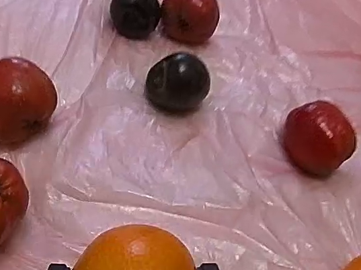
check: width of the dark plum seen at [176, 81] < 0.06 metres? Yes or no? yes
how far away is the dark plum seen at [176, 81] from the camera in this shot
[meters] It's 0.177 metres away.
